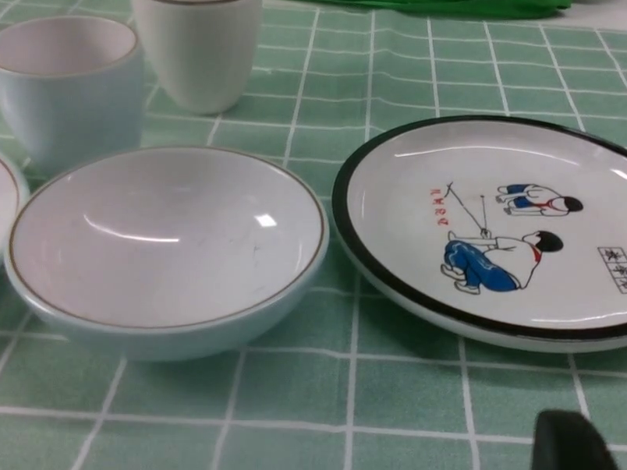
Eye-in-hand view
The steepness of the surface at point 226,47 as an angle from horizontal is 77°.
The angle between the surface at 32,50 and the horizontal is 56°.
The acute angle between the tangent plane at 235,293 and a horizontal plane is 23°.
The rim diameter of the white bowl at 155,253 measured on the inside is 4.9 in.
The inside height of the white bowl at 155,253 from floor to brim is 1.7 in.
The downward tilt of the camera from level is 38°.
